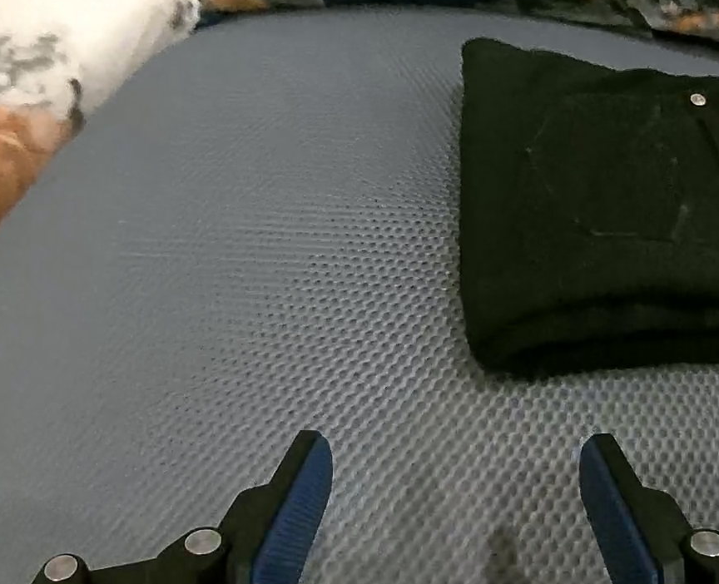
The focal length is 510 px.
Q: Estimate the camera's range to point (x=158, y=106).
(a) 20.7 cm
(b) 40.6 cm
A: (b) 40.6 cm
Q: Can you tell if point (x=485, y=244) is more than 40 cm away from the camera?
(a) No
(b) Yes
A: (a) No
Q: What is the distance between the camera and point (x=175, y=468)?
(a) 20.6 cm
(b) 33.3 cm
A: (a) 20.6 cm
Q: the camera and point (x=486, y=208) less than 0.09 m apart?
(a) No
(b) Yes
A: (a) No
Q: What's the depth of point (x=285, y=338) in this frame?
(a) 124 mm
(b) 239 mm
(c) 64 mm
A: (b) 239 mm
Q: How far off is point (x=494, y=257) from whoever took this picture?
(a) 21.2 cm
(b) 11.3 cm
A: (a) 21.2 cm
